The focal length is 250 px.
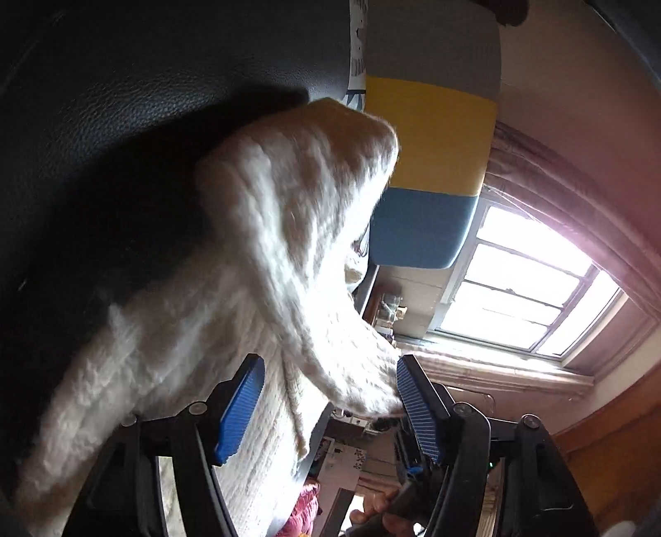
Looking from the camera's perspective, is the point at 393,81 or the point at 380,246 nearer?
the point at 393,81

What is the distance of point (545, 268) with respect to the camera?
112.3 cm

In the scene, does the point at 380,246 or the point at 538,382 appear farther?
the point at 538,382

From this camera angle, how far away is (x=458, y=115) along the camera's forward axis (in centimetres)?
58.8

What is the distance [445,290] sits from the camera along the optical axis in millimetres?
1487

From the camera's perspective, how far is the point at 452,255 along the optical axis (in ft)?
3.322

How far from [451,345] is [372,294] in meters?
0.802

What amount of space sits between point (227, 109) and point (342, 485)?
3164 mm

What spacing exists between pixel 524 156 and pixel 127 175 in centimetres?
114.8

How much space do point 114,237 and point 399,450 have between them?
386mm

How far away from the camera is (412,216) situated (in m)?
0.886

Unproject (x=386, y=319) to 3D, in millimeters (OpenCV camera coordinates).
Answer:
(322, 173, 1452)

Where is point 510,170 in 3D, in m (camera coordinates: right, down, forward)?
(0.710, -0.472, 0.735)

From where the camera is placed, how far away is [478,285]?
141.5 centimetres

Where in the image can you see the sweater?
(298, 231)

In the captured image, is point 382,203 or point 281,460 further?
point 382,203

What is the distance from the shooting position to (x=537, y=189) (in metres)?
0.707

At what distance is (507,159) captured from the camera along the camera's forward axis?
0.724 metres
